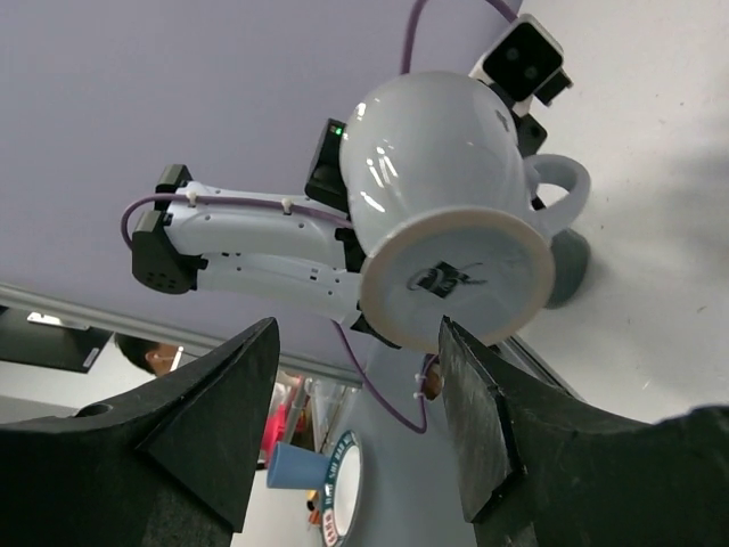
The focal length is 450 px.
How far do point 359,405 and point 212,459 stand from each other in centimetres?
86.6

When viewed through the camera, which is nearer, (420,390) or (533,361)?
(533,361)

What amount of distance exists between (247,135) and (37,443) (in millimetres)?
783

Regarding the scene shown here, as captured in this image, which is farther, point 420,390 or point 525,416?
point 420,390

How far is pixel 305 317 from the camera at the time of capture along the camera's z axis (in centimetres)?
87.3

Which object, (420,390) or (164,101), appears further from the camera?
(164,101)

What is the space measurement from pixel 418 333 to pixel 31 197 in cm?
83.3

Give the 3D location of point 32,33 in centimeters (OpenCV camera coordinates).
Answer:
(-51.7, -36.0, 67.2)

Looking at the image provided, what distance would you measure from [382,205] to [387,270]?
3.0 cm

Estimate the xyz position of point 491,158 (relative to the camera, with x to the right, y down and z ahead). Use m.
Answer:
(0.044, -0.042, 0.166)

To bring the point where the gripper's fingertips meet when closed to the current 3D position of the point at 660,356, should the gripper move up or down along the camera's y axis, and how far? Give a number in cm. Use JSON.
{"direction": "down", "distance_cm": 4.3}

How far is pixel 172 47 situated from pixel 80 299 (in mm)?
470

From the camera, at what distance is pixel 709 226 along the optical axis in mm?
314

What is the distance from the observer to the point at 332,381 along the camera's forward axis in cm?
92.2

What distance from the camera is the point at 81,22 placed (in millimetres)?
677

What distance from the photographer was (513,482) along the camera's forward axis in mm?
68

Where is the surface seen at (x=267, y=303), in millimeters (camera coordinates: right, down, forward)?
(-202, 61, 848)

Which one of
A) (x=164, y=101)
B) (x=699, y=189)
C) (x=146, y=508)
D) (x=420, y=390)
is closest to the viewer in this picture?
(x=146, y=508)

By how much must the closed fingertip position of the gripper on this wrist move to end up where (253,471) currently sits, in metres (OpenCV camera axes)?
(-0.026, 0.034, -0.032)

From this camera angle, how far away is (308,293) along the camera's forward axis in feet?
1.69

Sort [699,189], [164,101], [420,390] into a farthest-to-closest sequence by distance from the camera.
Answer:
[164,101], [420,390], [699,189]

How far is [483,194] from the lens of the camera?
0.16 m

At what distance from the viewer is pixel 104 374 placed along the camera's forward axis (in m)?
3.24

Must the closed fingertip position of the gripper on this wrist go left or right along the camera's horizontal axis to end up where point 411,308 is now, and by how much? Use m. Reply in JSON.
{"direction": "right", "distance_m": 0.019}

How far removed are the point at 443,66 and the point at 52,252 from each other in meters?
0.76

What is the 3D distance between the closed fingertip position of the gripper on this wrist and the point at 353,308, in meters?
0.38

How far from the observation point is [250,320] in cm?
85.5
